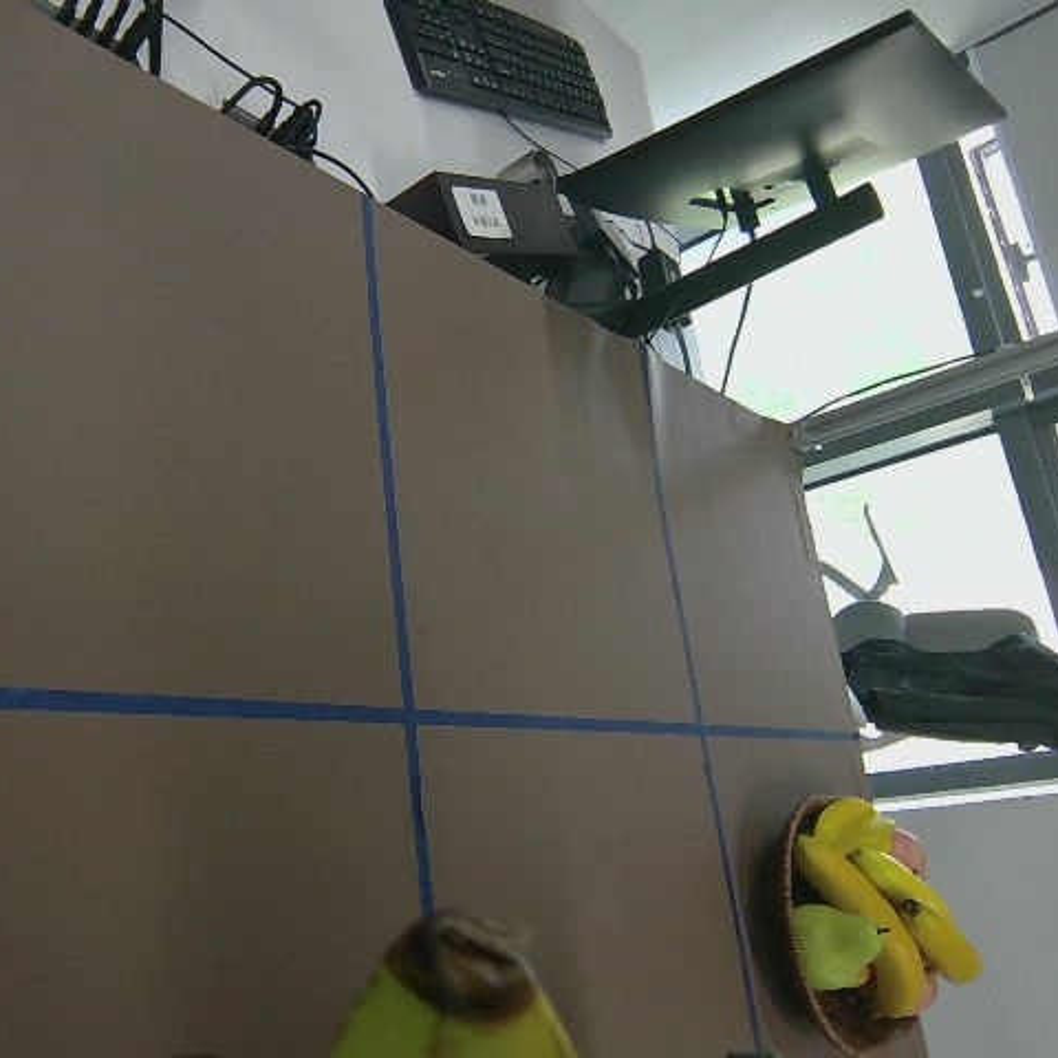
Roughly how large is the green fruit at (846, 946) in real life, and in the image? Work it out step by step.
True span ≈ 6.9 cm
Opposite edges: (799, 946), (882, 946)
Apparent span = 882 - 799 = 83 px
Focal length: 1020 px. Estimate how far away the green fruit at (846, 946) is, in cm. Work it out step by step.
Distance from the camera = focal length · true span / apparent span = 1020 · 6.9 / 83 = 84.8 cm
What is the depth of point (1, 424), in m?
0.50
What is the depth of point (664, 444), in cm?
104.2
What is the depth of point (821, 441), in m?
1.32
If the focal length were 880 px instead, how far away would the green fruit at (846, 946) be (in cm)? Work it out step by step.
Distance from the camera = focal length · true span / apparent span = 880 · 6.9 / 83 = 73.2 cm
